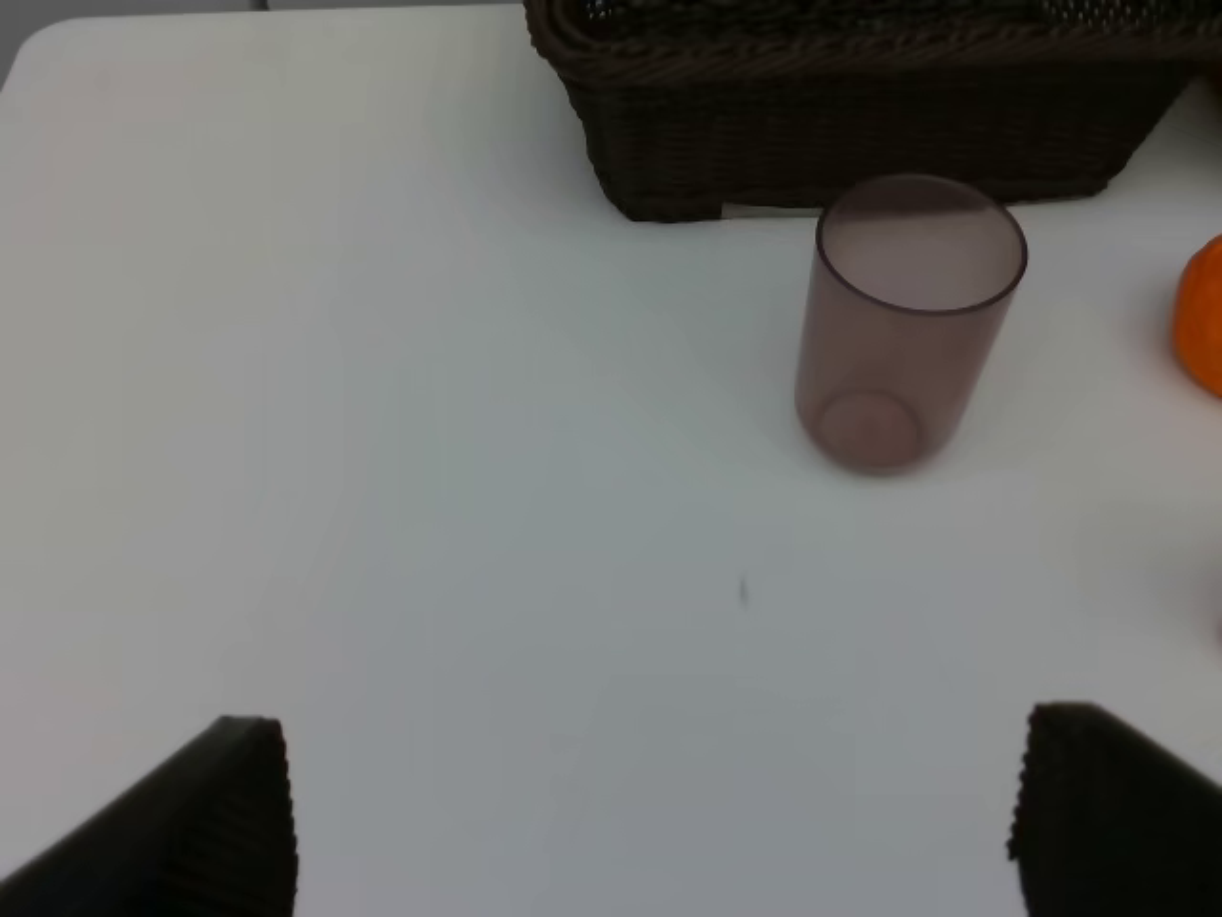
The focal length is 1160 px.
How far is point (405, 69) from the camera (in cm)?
63.3
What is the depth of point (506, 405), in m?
0.478
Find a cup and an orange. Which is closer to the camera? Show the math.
Cup: pixel (907, 321), depth ≈ 37.4 cm
Orange: pixel (1203, 316), depth ≈ 46.4 cm
Comparison: 37.4 < 46.4
Answer: cup
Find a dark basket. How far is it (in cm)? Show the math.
Pixel: (860, 115)
Endpoints: (575, 111), (1165, 111)
Apparent size = 1165 - 575 = 590 px
Actual size ≈ 24.5 cm
Depth = focal length × actual size / apparent size = 1160 × 24.5 / 590 = 48.2 cm
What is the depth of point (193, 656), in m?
0.406
